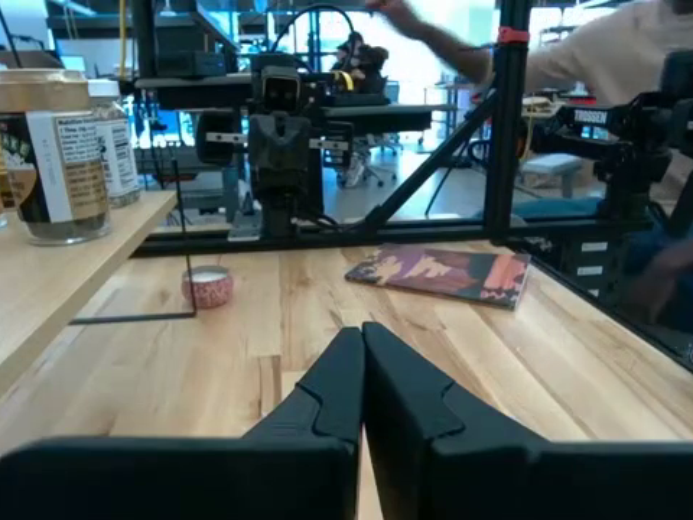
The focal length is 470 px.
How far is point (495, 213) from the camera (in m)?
0.833
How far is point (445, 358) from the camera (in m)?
0.442
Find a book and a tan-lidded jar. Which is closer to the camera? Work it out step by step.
Book: pixel (474, 276), depth ≈ 64.1 cm
Tan-lidded jar: pixel (38, 96), depth ≈ 31.0 cm
Comparison: 31.0 < 64.1
Closer to the camera: tan-lidded jar
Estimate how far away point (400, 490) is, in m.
0.074
